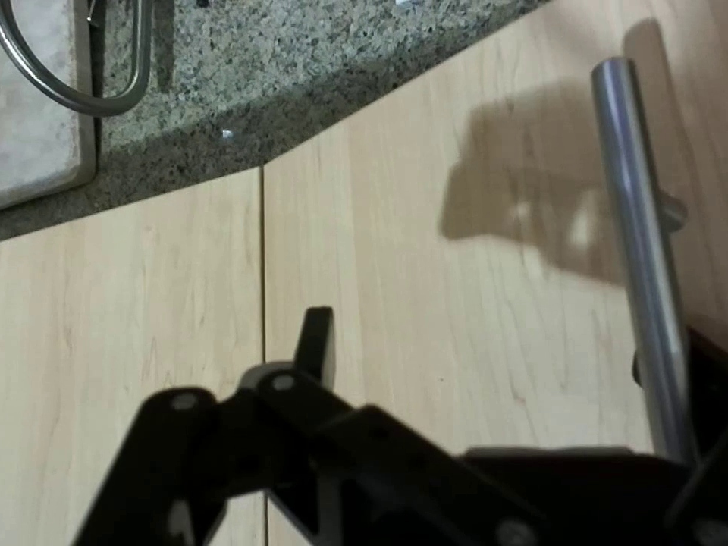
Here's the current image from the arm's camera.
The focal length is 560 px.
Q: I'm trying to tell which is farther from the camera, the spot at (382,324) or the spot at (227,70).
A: spot at (227,70)
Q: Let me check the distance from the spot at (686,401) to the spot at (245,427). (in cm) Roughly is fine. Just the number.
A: 10
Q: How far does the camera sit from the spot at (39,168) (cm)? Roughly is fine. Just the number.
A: 90
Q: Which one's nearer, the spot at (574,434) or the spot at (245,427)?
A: spot at (245,427)
